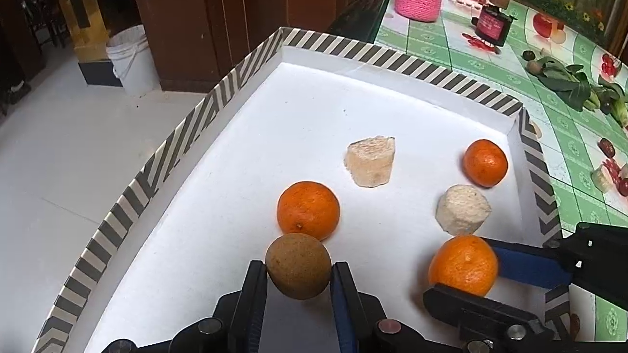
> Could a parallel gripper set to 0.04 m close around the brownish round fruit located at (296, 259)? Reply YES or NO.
YES
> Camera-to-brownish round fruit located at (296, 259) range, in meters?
0.114 m
